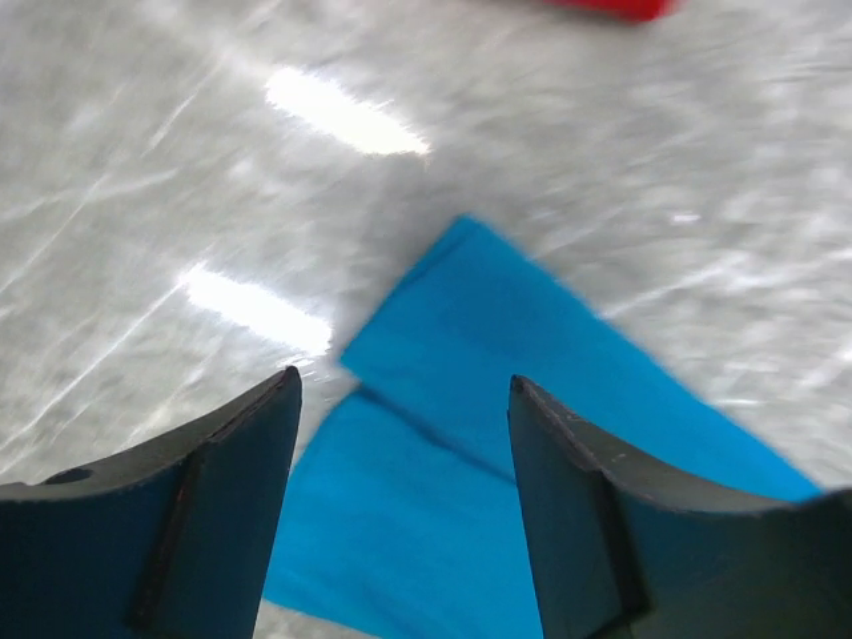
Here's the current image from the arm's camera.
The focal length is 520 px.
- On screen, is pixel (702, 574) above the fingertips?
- No
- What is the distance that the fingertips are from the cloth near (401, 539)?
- Around 16.7 cm
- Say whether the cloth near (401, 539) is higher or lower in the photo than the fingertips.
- Lower
